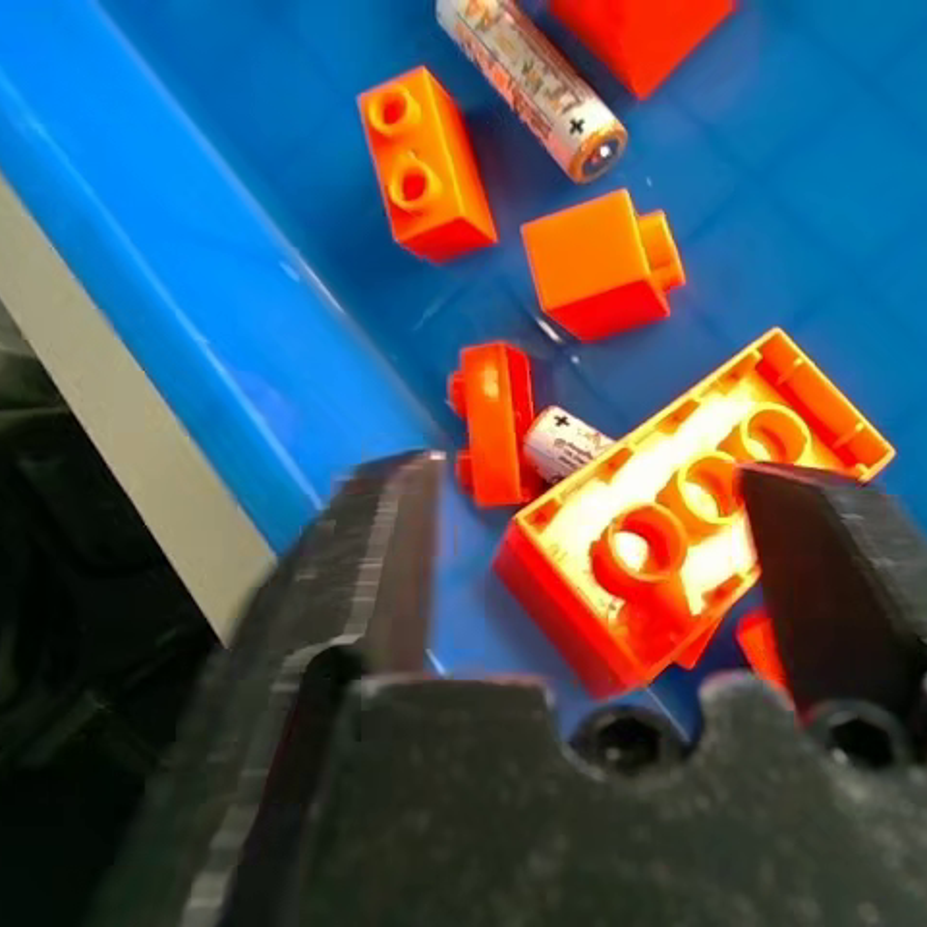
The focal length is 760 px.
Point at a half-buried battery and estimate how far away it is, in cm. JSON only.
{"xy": [566, 441], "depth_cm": 14.5}
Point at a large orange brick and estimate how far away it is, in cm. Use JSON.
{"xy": [692, 506], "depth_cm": 12.5}
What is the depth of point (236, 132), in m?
0.180
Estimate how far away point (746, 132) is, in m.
0.152
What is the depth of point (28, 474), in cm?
29.3
